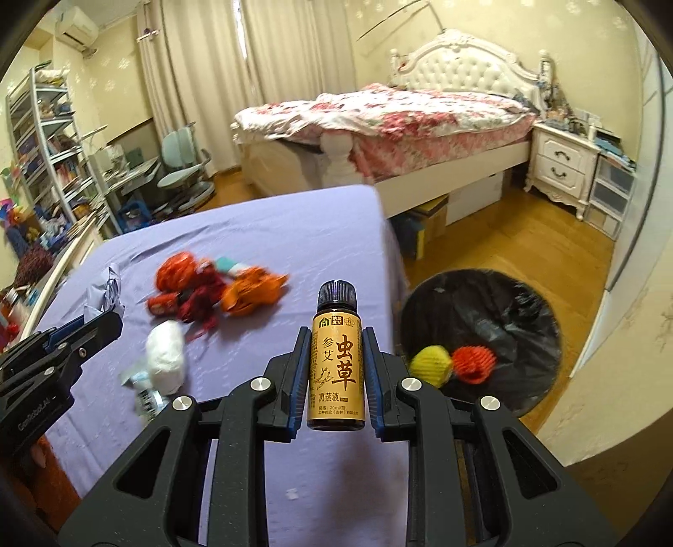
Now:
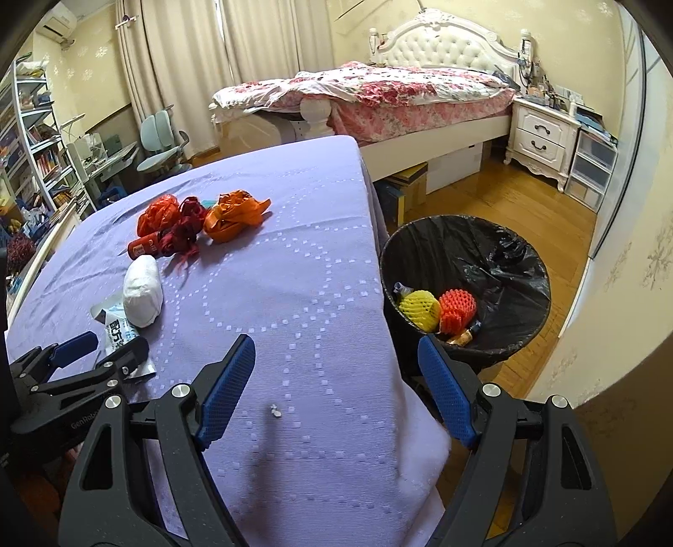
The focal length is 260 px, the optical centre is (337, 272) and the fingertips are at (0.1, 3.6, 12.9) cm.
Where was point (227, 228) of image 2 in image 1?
[245, 307]
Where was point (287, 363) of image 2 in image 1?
[304, 455]
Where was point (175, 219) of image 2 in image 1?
[192, 283]
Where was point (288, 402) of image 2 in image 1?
[303, 487]
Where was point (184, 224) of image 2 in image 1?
[201, 294]
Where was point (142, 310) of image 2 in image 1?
[169, 382]
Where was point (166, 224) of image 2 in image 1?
[184, 287]
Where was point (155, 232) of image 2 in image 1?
[173, 292]
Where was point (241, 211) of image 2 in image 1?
[258, 292]
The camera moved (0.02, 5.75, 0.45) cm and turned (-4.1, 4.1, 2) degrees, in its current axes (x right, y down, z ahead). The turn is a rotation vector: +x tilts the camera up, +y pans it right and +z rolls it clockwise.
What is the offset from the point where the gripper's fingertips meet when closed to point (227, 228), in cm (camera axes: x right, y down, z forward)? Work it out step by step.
In image 1: (245, 307)
Lens distortion: too large to triangulate
Depth by eye ≈ 21.6 cm
Right of the camera ≈ -9.9 cm
Down from the camera ≈ -3.9 cm
From the fingertips = (right, down, depth) - fingertips = (-9.9, -3.9, 21.6) - (0.1, 3.6, 12.9) = (-10.0, -7.5, 8.7) cm
Would the fingertips close on that exact spot? no
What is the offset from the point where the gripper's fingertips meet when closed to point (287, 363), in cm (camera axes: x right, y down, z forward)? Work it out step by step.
In image 1: (304, 455)
Lens distortion: too large to triangulate
Depth by eye ≈ 13.8 cm
Right of the camera ≈ -2.8 cm
Down from the camera ≈ 5.2 cm
From the fingertips = (right, down, depth) - fingertips = (-2.8, 5.2, 13.8) - (0.1, 3.6, 12.9) = (-2.9, 1.6, 0.9) cm
Would the fingertips close on that exact spot? maybe
